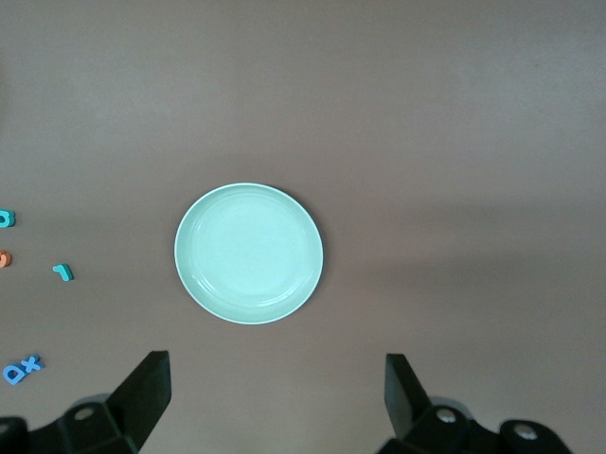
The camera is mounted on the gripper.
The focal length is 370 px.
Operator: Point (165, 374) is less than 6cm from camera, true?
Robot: no
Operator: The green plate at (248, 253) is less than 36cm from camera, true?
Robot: no
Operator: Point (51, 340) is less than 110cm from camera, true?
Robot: yes
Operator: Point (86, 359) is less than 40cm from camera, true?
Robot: no
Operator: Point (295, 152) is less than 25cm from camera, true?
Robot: no
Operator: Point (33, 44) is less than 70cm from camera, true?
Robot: yes
